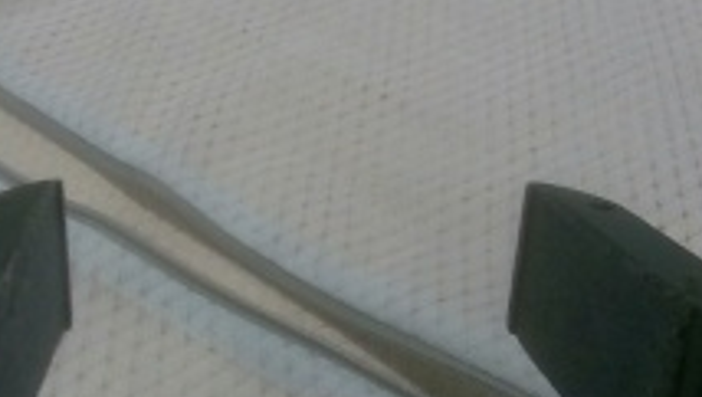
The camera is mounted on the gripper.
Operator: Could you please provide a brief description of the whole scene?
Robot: The photo is a slightly blurry close view of a pale, textured surface. A beige strip with grey edges runs diagonally across the left and lower parts of the view. Two dark gripper fingers appear at the left and right sides.
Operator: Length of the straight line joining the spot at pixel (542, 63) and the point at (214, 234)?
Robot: 12.5 cm
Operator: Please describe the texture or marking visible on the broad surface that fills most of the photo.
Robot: The pale surface has a repeating pattern of small dots or dimples arranged in rows.
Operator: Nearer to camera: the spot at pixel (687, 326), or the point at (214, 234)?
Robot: The spot at pixel (687, 326)
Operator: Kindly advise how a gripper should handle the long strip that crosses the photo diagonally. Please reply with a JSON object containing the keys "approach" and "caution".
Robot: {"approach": "Align the fingers across the strip and close them gently on one of its raised edges.", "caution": "Avoid scraping or pulling the surrounding surface."}
